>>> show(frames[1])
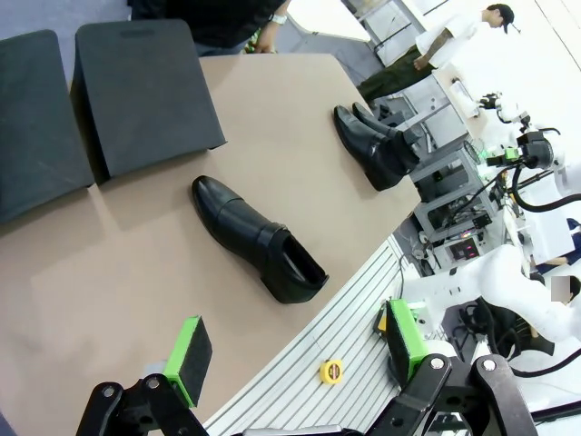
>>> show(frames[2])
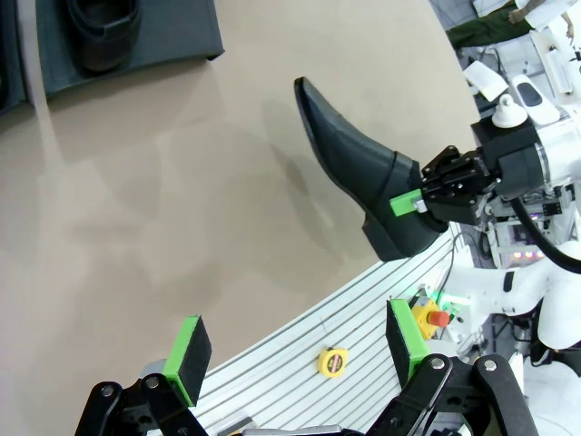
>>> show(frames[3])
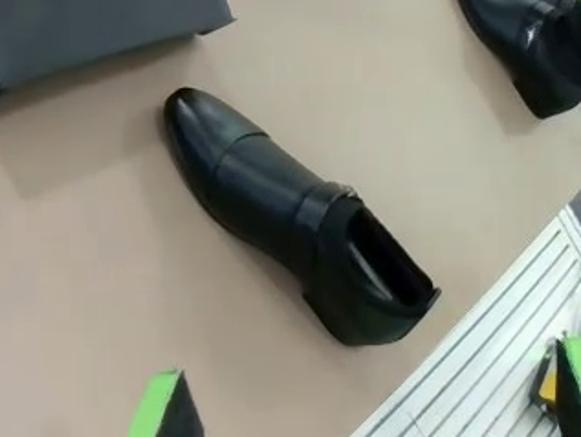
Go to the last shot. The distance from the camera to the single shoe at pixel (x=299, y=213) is 0.501 meters.
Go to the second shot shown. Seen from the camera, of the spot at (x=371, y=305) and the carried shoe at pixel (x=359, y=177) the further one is the spot at (x=371, y=305).
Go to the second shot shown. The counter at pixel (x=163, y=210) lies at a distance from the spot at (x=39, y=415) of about 0.310 meters.
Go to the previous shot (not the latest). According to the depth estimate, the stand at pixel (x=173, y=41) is 0.315 meters from the camera.
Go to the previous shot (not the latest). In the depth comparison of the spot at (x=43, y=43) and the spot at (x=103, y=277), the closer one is the spot at (x=43, y=43).
